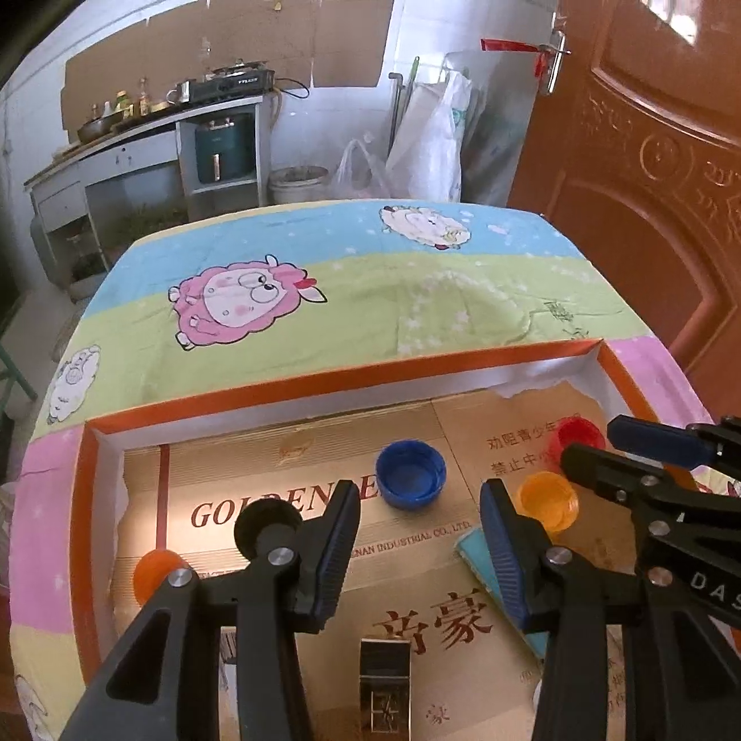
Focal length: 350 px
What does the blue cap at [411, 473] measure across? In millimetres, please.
Somewhere near 31 mm.

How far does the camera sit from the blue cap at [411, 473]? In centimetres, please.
Depth: 15.6 cm.

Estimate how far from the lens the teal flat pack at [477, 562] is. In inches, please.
4.9 in from the camera.

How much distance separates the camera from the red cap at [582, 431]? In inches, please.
Around 7.0 in.

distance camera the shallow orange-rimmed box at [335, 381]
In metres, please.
0.156 m.

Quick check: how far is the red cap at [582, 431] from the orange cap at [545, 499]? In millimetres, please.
Estimated: 51 mm.

